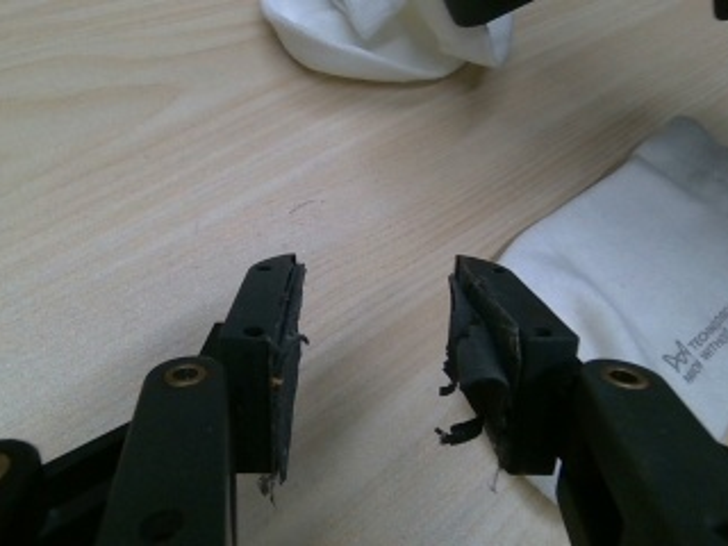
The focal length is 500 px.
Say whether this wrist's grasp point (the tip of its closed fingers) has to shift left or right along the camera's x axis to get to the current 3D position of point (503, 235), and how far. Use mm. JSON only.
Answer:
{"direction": "right", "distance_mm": 43}

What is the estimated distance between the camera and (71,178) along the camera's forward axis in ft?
0.439

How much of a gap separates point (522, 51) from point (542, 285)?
12.5 cm

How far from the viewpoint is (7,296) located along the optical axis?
0.114m

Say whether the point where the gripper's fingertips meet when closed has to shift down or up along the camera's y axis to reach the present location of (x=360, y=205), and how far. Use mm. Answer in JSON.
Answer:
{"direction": "up", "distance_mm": 29}

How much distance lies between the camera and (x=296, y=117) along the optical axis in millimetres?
168

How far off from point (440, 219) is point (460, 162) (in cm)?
2.8

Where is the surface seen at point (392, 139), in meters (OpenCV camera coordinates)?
(0.010, -0.047, 0.175)

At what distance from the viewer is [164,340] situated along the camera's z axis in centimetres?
12.0

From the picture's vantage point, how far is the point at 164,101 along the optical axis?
15.5 cm

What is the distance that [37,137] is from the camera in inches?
5.39

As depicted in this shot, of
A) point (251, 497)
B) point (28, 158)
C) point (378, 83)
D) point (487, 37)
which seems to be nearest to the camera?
point (251, 497)

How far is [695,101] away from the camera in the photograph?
0.241m

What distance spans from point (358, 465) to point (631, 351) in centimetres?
8.8

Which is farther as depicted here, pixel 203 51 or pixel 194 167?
pixel 203 51

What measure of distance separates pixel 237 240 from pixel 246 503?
0.226ft

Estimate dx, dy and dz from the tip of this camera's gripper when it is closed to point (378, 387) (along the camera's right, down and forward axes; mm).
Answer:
(1, 22, 15)

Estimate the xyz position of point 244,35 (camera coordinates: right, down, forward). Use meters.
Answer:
(-0.045, -0.088, 0.180)

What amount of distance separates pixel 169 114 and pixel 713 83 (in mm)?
259

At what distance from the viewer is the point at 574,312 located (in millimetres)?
152

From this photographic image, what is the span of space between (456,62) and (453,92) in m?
0.011

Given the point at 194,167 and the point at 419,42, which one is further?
the point at 419,42

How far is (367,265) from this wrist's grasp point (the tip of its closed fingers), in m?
0.034

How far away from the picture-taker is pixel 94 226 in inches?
5.07

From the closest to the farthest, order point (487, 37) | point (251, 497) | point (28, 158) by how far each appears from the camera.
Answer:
point (251, 497) → point (28, 158) → point (487, 37)

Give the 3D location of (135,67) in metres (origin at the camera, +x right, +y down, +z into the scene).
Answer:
(-0.076, -0.068, 0.159)

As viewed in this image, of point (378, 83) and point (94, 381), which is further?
point (378, 83)
